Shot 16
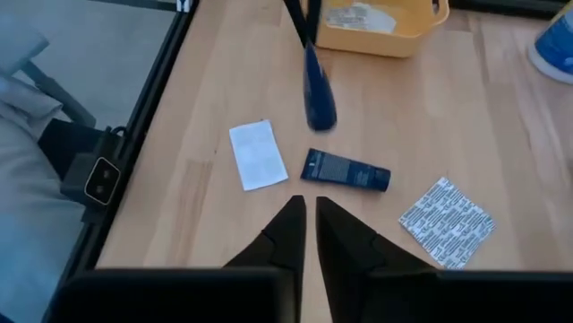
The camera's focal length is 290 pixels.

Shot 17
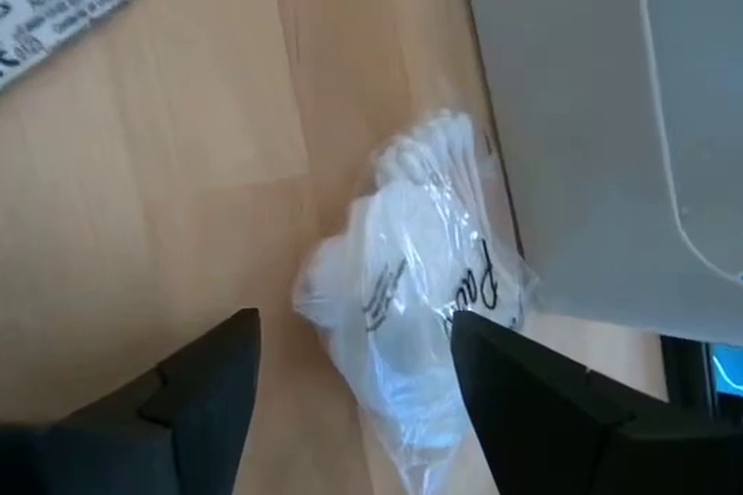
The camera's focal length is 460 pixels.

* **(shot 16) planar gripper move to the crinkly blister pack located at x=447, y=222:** 18.4 cm right, then 13.7 cm down
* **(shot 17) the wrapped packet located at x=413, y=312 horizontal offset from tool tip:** 1.7 cm right
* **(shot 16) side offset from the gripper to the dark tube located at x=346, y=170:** 6.2 cm right
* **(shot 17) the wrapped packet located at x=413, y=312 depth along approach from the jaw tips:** 2.2 cm
